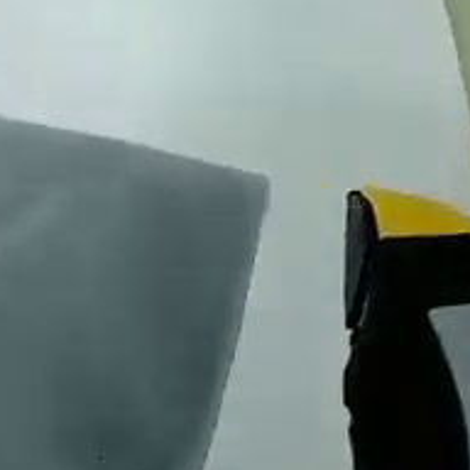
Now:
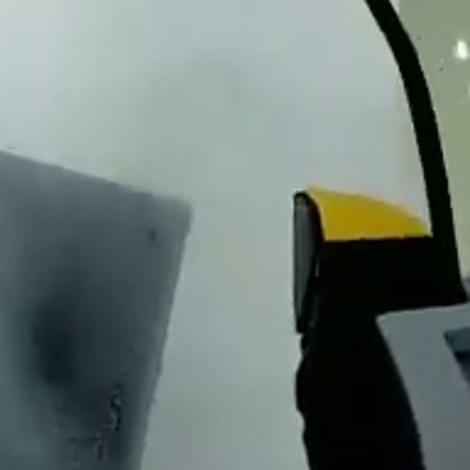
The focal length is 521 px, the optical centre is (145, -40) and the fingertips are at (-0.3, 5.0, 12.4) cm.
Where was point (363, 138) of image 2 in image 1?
[431, 137]
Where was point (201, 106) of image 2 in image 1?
[280, 99]
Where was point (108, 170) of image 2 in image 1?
[195, 149]
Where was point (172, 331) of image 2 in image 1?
[251, 298]
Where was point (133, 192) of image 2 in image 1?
[216, 168]
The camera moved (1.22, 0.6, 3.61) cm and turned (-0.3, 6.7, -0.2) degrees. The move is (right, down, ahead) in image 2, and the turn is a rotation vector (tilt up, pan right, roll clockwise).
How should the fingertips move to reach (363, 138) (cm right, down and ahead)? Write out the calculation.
Match in image 1: (431, 137)
Lens distortion: too large to triangulate
Depth by eye ≈ 18.9 cm
Right of the camera ≈ 8.9 cm
Down from the camera ≈ 7.2 cm
Offset = (right, down, depth) - fingertips = (8.9, 7.2, 18.9) - (-0.3, 5.0, 12.4) = (9.2, 2.2, 6.5) cm
Between the fingers? no
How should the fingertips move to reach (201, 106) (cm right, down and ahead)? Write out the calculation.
Match in image 1: (280, 99)
Lens distortion: too large to triangulate
Depth by eye ≈ 21.0 cm
Right of the camera ≈ 2.4 cm
Down from the camera ≈ 6.1 cm
Offset = (right, down, depth) - fingertips = (2.4, 6.1, 21.0) - (-0.3, 5.0, 12.4) = (2.7, 1.1, 8.6) cm
Between the fingers? no
